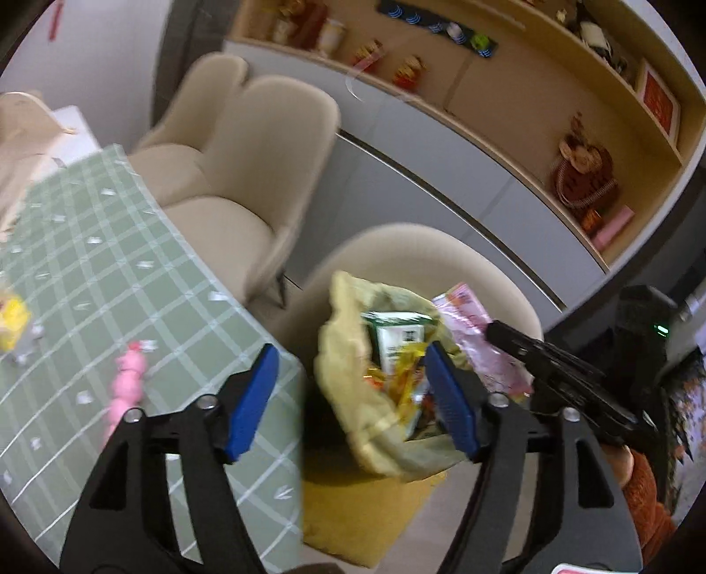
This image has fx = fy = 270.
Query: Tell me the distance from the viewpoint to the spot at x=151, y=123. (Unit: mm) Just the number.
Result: 1307
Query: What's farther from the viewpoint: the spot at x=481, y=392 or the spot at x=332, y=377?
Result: spot at x=332, y=377
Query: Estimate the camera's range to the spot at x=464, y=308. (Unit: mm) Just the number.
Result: 212
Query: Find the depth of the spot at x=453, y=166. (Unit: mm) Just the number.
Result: 657
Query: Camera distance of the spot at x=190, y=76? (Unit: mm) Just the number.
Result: 757
